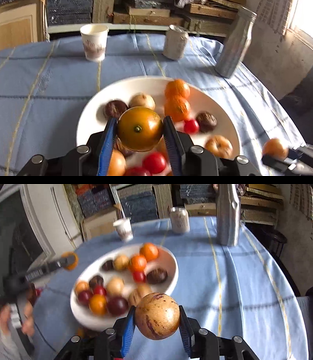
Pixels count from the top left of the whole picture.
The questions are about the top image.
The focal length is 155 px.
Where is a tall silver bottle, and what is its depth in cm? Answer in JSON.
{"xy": [236, 42], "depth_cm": 35.4}
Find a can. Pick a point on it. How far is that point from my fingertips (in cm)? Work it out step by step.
Where the fingertips would meet: at (139, 122), depth ≈ 13.1 cm
Can: at (175, 42), depth ≈ 41.1 cm
Ahead = object depth - fingertip depth = 41.1 - 13.1 = 28.0 cm
Right of the fingertips ≈ 10.1 cm
Down from the fingertips ≈ -14.6 cm
Distance = √(ahead² + right² + down²) = √(28.0² + 10.1² + (-14.6)²) = 33.2 cm
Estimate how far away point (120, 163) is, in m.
0.159
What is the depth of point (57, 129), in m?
0.230
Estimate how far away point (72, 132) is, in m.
0.232
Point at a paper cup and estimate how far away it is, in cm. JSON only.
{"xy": [94, 44], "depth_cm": 36.4}
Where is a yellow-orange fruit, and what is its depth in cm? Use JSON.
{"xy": [139, 129], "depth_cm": 10.3}
